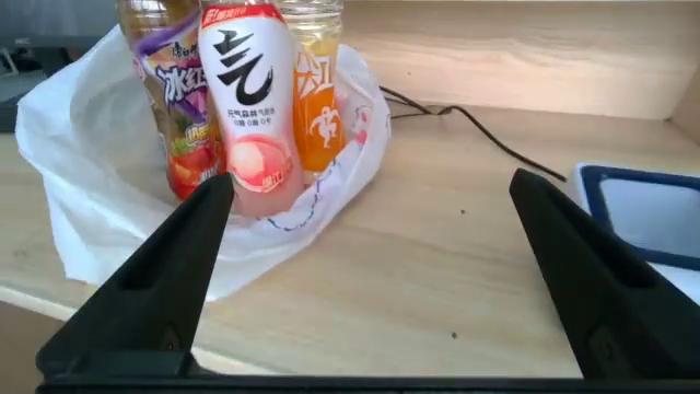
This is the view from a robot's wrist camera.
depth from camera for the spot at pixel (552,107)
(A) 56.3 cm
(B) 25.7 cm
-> (A) 56.3 cm
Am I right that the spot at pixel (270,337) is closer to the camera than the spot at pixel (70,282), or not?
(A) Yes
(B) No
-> (A) Yes
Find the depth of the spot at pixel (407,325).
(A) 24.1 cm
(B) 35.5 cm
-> (A) 24.1 cm
